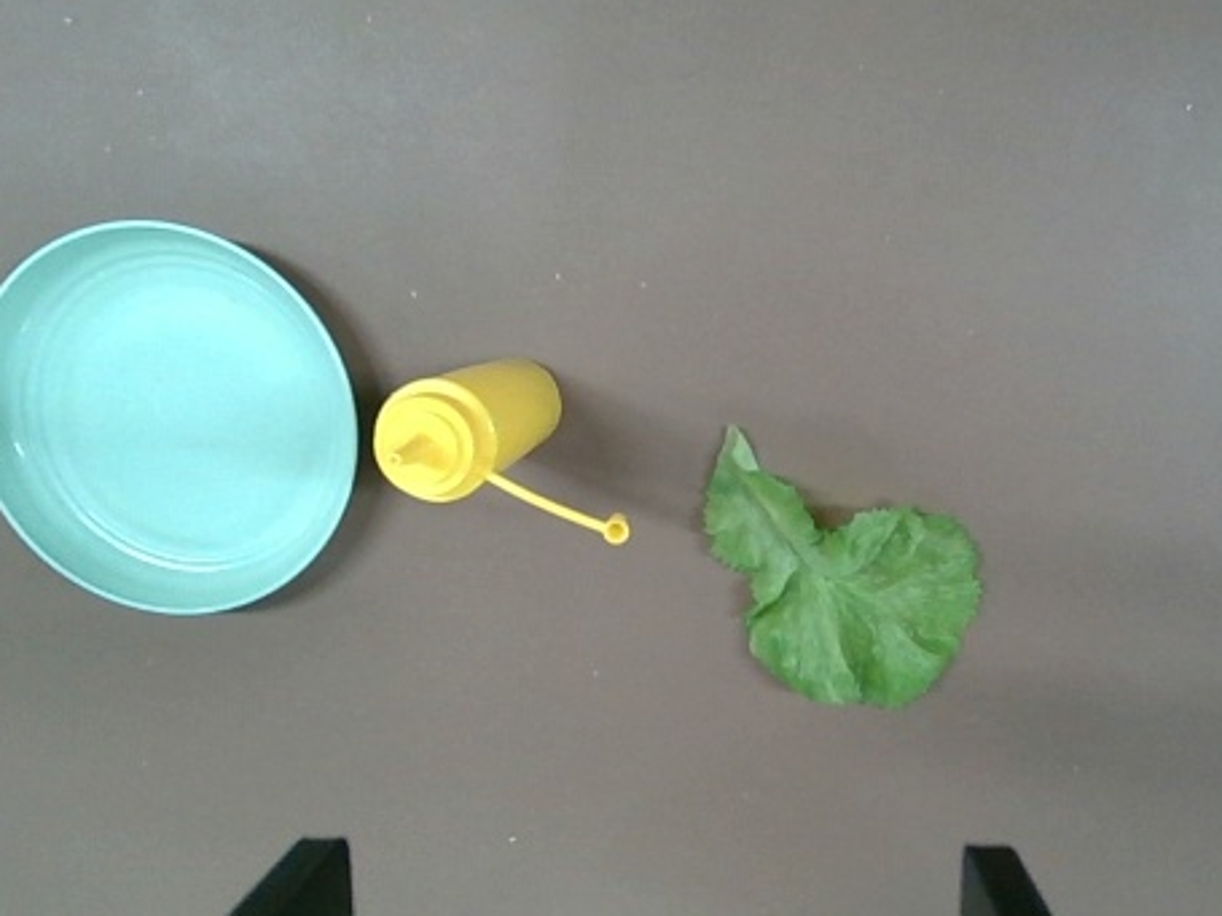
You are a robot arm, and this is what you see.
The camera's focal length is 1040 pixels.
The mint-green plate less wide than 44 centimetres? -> Yep.
